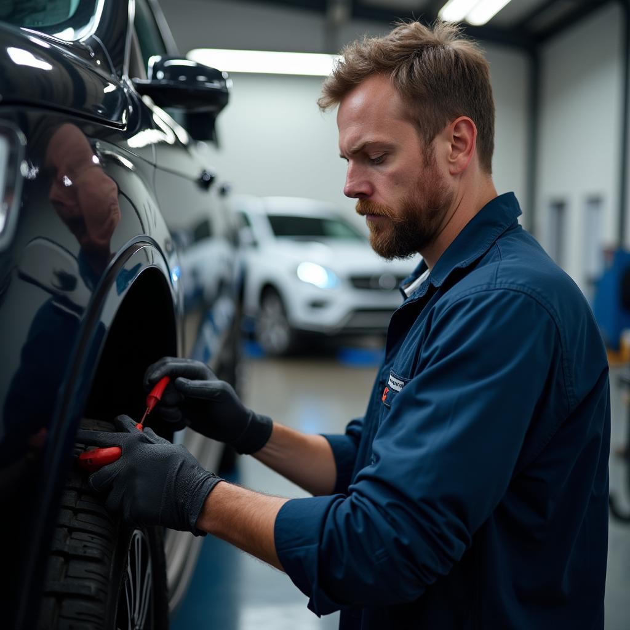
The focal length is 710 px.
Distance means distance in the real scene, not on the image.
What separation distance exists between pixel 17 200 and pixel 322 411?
382cm

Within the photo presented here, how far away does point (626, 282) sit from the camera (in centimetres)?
501

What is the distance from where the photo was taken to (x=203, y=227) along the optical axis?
1.98 meters

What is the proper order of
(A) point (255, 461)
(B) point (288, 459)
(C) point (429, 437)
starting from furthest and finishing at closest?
(A) point (255, 461) → (B) point (288, 459) → (C) point (429, 437)

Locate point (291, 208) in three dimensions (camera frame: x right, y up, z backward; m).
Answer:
(-0.25, 1.15, -7.65)

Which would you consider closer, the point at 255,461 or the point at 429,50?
the point at 429,50

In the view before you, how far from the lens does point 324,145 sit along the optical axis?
11992 mm

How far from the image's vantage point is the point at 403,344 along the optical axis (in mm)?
1196

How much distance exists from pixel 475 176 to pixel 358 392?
396cm

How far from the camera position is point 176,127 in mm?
1822

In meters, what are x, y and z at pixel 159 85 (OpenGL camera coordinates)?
(-0.32, 0.47, -1.44)

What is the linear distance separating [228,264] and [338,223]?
199 inches

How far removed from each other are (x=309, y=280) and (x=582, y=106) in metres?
7.19

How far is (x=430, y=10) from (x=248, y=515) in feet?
38.1

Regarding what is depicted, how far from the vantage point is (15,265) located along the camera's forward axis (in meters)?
0.77

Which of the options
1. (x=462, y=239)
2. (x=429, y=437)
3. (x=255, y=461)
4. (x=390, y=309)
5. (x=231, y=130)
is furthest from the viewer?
(x=231, y=130)

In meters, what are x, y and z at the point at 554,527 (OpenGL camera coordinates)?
(0.35, -0.31, -1.04)

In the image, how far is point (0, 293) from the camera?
0.76 metres

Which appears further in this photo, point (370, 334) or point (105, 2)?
point (370, 334)

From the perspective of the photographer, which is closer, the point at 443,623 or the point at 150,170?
the point at 443,623

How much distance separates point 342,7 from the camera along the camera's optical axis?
1143cm

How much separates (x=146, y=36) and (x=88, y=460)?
1.19m

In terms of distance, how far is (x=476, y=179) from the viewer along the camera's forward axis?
1234mm
